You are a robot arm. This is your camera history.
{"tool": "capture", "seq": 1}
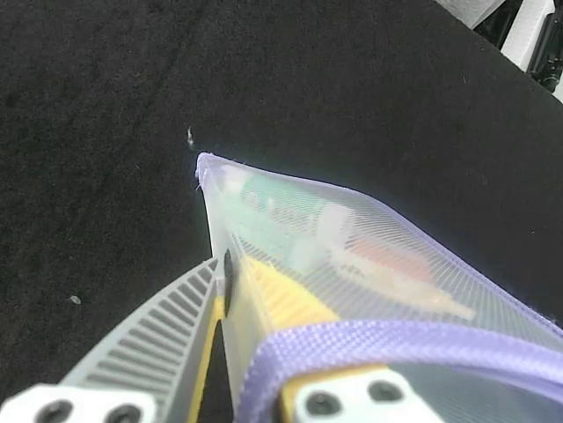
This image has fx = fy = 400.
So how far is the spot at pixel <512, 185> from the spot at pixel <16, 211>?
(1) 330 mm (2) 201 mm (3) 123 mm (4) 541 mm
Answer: 1
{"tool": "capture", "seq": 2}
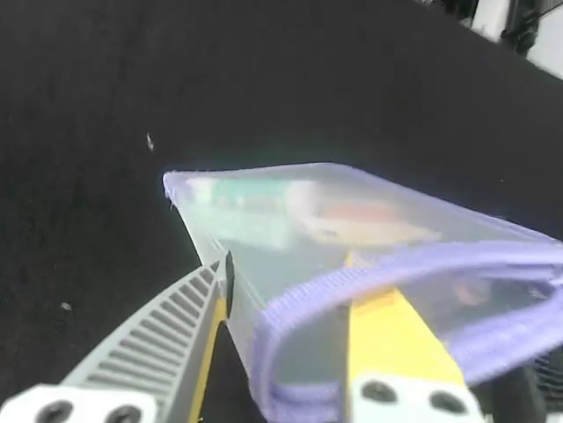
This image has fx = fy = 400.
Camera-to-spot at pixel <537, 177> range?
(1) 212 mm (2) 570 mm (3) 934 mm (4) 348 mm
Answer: 4
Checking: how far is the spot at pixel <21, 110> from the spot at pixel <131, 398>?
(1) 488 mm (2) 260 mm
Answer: 2
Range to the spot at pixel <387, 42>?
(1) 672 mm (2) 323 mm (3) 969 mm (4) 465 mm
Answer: 2
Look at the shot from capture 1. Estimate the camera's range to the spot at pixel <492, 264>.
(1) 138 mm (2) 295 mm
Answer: 2
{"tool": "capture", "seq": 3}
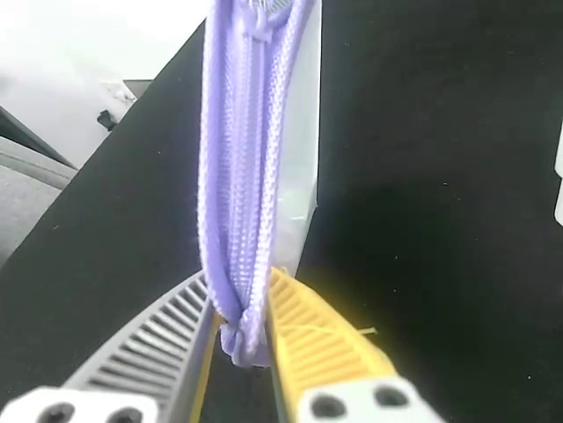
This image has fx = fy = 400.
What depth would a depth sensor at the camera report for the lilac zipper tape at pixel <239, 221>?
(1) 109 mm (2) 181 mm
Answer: 1
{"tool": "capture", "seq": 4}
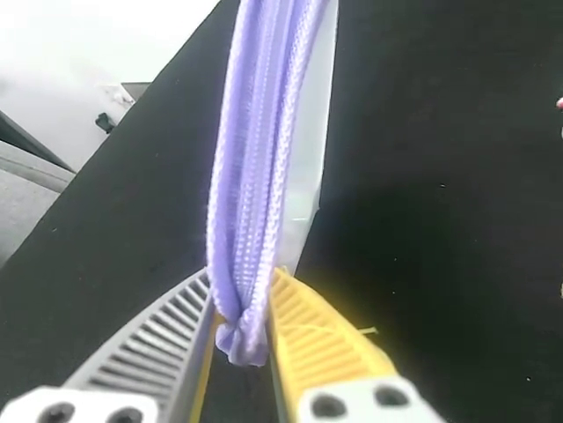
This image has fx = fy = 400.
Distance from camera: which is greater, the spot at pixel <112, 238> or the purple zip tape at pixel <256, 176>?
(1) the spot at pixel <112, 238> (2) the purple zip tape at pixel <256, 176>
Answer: 1
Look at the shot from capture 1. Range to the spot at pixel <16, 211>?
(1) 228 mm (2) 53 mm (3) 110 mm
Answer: 1
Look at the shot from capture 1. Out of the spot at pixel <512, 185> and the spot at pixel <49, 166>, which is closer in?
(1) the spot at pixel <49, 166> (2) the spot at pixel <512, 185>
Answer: 1
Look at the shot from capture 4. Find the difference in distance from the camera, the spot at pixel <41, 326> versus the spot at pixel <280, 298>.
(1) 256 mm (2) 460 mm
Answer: 1
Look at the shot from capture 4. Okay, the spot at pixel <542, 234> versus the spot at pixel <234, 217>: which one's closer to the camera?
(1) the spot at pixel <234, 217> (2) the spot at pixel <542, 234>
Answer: 1
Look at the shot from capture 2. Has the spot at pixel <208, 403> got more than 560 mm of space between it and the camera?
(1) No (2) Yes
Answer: 1
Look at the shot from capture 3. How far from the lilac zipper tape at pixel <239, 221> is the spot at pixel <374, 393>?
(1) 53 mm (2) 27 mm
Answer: 1
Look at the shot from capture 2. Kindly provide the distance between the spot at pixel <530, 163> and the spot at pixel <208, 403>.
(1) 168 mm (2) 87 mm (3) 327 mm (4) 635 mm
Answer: 3
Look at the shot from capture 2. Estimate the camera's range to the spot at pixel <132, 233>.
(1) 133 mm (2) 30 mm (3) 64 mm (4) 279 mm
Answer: 4
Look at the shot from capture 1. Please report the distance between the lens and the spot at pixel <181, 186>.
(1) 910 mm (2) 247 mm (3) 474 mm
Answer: 2
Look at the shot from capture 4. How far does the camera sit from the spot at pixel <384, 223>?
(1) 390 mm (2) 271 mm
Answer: 2
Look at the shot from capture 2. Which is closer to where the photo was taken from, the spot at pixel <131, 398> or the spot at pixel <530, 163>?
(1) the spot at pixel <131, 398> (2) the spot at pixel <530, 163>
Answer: 1
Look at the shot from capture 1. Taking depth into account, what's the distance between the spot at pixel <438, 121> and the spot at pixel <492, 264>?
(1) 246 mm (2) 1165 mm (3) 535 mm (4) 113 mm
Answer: 4
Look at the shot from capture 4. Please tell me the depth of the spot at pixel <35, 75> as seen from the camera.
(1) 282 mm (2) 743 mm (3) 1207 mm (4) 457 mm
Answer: 3
